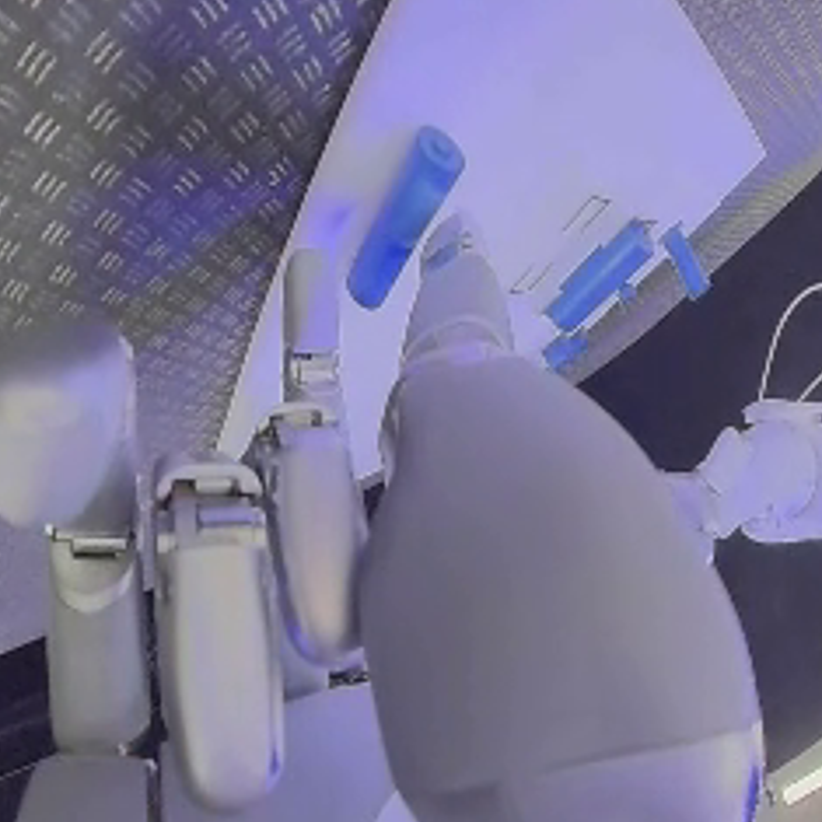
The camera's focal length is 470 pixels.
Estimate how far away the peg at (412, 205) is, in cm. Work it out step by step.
Actual span ≈ 4.9 cm
Edges: (362, 306), (446, 137)
Span in the image = √((446 − 362)² + (306 − 137)²) = 189 px
Distance from the camera = focal length × actual span ÷ span in the image = 470 × 4.9 ÷ 189 = 12.2 cm
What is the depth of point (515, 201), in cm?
17.2
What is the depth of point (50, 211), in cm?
8.4
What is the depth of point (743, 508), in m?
0.368
